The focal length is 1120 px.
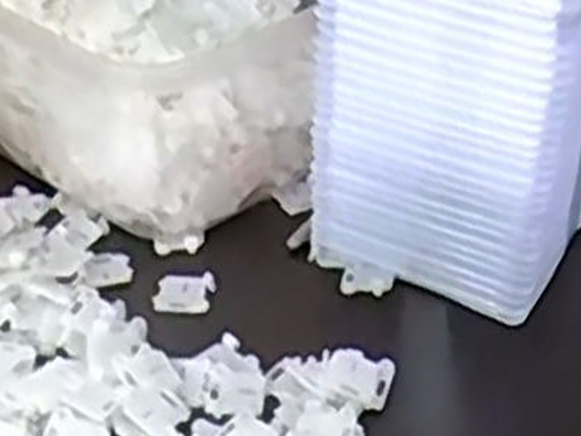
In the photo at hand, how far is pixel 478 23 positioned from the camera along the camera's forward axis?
1.234 feet

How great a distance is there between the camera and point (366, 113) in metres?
0.420

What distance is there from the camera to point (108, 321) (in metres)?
0.431

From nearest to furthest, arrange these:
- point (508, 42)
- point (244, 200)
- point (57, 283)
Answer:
point (508, 42) < point (57, 283) < point (244, 200)

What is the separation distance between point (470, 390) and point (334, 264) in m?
0.145

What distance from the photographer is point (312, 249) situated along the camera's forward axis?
0.473 m

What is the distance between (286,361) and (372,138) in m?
0.090

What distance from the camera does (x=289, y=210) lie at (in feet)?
1.655

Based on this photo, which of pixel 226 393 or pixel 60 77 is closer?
pixel 226 393

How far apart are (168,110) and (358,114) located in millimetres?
87

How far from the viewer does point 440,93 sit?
0.399 m

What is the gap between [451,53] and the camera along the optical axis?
389 millimetres

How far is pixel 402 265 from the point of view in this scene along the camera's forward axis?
45.2cm

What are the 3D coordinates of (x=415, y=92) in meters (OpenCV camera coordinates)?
(0.045, -0.046, 0.404)

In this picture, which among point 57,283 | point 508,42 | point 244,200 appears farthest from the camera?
point 244,200

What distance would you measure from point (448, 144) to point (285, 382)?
0.105m

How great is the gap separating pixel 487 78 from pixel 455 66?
1.2cm

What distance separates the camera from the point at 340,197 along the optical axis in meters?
0.450

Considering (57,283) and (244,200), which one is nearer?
(57,283)

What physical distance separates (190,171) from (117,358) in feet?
0.292

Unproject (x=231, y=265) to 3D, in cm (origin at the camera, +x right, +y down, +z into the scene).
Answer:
(-2.4, 2.0, 46.5)

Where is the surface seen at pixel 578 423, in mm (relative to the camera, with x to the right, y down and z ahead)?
(147, 106, 564)

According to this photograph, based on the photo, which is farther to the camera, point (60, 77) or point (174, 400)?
point (60, 77)
